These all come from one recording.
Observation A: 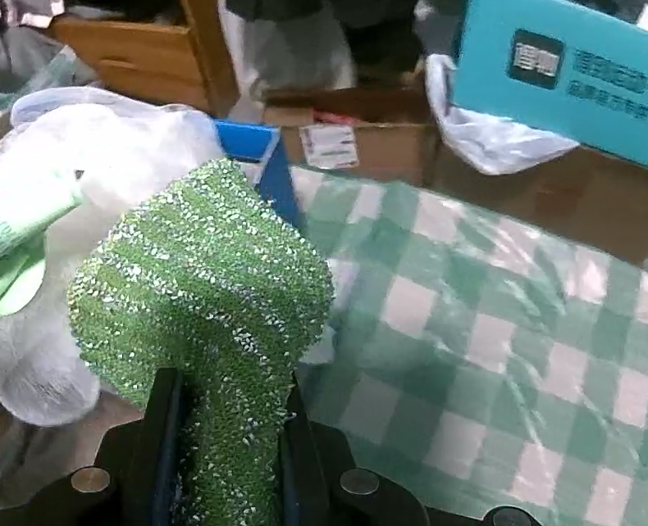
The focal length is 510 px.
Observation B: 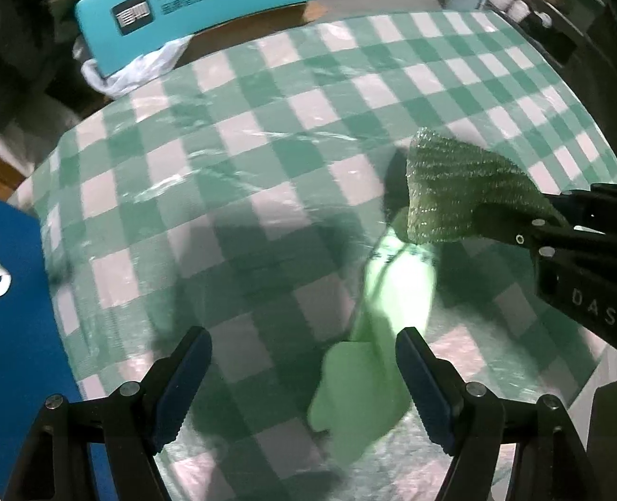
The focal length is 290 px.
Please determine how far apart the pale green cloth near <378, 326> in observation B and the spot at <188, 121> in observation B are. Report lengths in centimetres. ~19.9 centimetres.
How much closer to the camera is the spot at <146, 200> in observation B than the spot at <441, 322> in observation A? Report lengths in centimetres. 13.8 centimetres.
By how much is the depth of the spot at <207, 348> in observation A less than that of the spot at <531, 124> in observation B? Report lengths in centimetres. 11.4 centimetres.
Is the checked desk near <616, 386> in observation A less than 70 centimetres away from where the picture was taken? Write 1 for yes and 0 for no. 1
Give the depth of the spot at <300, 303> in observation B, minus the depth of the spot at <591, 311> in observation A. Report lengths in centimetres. -14.4 centimetres.
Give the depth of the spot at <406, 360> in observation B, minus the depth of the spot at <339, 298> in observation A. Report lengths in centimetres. -21.9 centimetres.
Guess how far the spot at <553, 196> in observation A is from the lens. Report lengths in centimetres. ~55.8 centimetres.
